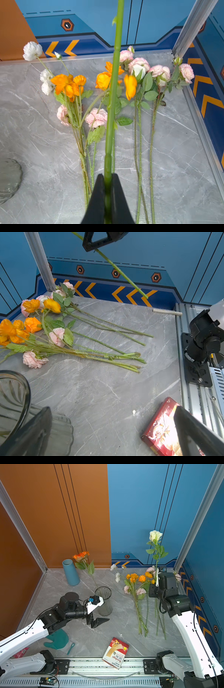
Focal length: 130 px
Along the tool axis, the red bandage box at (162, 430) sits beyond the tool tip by 0.095 meters.
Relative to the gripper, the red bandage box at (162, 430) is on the right.
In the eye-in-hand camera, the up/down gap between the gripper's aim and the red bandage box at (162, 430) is 0.186 meters down.
